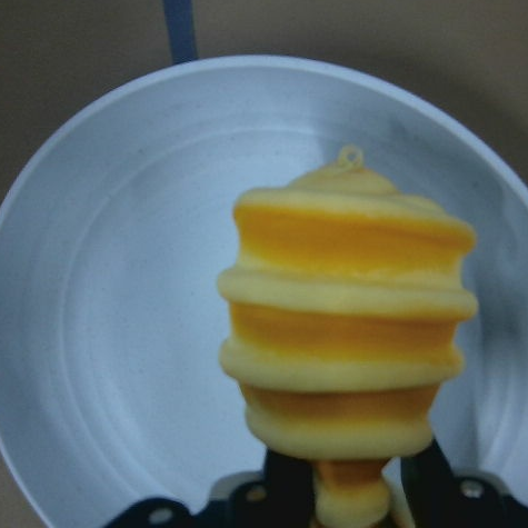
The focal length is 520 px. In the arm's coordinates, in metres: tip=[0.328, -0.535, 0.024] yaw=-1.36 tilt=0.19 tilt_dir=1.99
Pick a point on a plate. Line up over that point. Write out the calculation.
Plate: at (97, 329)
Spot straight below the gripper: (356, 408)
Error right in the image ~ -0.096 m
Error up in the image ~ 0.028 m
Image right, in the arm's axes = (cos(yaw), sin(yaw)) = (cos(-1.36), sin(-1.36)) = (0.209, -0.978)
Image up, in the arm's axes = (-sin(yaw), cos(yaw)) = (0.978, 0.209)
Move = error right * image right + error up * image up = -0.096 * (0.209, -0.978) + 0.028 * (0.978, 0.209) = (0.007, 0.100) m
New position = tip + move = (0.328, -0.535) + (0.007, 0.100) = (0.335, -0.435) m
Length of the move = sqrt(0.007**2 + 0.100**2) = 0.100 m
Lined up already (within 0.02 m)? 0.100 >= 0.02, so no
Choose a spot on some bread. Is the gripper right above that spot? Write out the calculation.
Bread: at (346, 329)
Spot straight below the gripper: (356, 408)
Error right in the image ~ 0.006 m
Error up in the image ~ 0.050 m
Image right, in the arm's axes = (cos(yaw), sin(yaw)) = (cos(-1.36), sin(-1.36)) = (0.209, -0.978)
Image up, in the arm's axes = (-sin(yaw), cos(yaw)) = (0.978, 0.209)
Move = error right * image right + error up * image up = 0.006 * (0.209, -0.978) + 0.050 * (0.978, 0.209) = (0.050, 0.005) m
New position = tip + move = (0.328, -0.535) + (0.050, 0.005) = (0.378, -0.530) m
Length of the move = sqrt(0.050**2 + 0.005**2) = 0.050 m
Lined up (within 0.02 m)? 0.050 >= 0.02, so no
